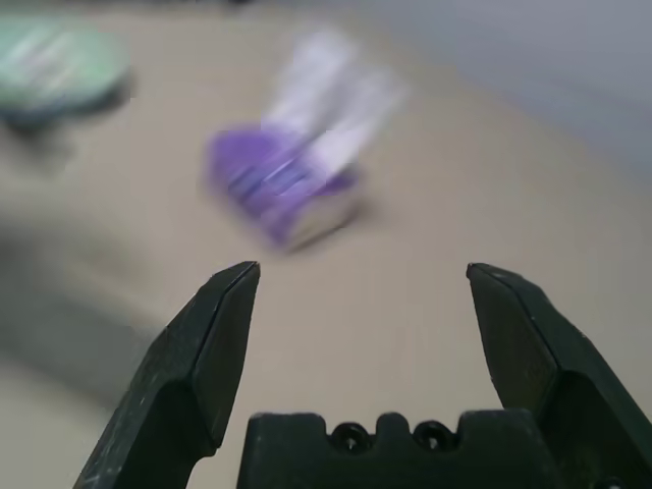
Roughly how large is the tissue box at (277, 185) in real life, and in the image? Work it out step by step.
True size ≈ 16.1 cm
Edge pixels: (209, 149), (346, 221)
Size in pixels = √((346 − 209)² + (221 − 149)²) = 155 px
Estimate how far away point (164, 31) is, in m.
0.698
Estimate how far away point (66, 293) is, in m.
0.287
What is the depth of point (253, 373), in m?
0.288
